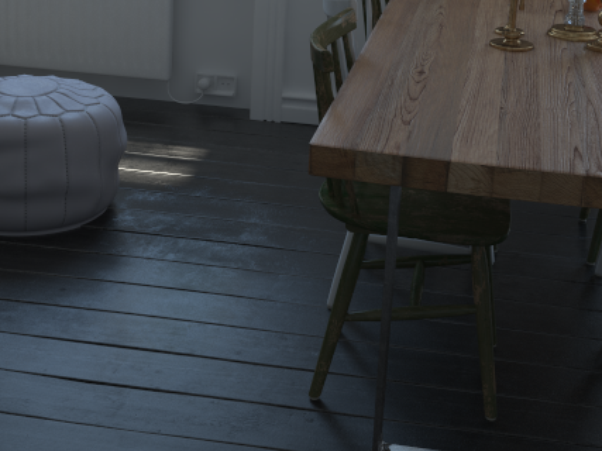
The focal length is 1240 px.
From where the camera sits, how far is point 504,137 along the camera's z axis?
2.43 m

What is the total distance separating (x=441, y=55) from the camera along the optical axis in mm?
3022

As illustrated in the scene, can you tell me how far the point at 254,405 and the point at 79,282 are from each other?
0.78 m

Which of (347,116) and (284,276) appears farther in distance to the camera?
(284,276)

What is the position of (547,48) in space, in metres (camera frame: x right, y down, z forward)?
(0.64, -0.45, 3.16)

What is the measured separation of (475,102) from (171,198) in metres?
1.60

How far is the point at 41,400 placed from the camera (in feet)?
9.34

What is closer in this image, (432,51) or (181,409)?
(181,409)

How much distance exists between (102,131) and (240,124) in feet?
3.83

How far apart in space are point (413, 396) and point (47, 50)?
2637 mm

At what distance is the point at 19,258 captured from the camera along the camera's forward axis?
11.6ft

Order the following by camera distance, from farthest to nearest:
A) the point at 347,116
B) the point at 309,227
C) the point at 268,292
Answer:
the point at 309,227, the point at 268,292, the point at 347,116

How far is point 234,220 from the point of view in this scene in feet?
12.7

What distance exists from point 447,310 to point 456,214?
212mm

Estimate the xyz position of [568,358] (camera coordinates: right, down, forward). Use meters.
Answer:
(0.66, 0.33, 3.14)

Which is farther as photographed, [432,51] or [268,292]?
[268,292]

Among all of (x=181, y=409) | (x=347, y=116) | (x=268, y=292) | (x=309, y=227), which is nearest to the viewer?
(x=347, y=116)

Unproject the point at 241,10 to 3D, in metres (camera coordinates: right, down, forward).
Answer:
(-0.24, -0.85, 4.85)

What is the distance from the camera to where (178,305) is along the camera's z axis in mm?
3312

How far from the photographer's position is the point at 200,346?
10.2 feet

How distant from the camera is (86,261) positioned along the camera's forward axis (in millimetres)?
3548

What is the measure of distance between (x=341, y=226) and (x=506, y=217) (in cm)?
115

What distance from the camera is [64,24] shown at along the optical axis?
491 centimetres
